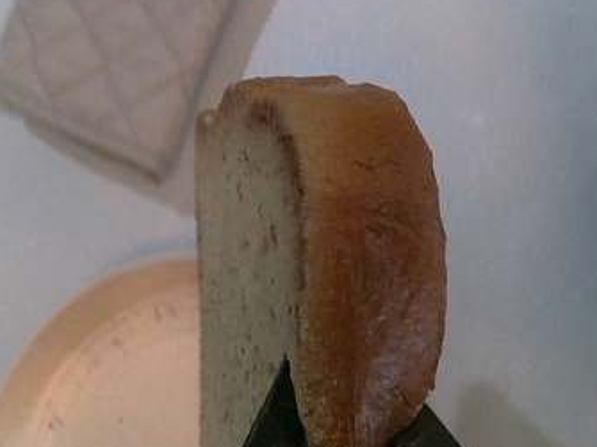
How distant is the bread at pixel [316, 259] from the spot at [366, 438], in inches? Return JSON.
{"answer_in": 0.8}
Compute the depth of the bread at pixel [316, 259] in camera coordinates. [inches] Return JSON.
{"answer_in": 3.1}
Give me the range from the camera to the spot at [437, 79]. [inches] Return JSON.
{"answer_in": 14.2}
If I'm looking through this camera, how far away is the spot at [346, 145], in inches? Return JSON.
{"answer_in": 3.3}
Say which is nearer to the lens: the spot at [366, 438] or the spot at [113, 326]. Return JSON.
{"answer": "spot at [366, 438]"}
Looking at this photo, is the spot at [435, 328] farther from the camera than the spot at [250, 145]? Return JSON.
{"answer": false}
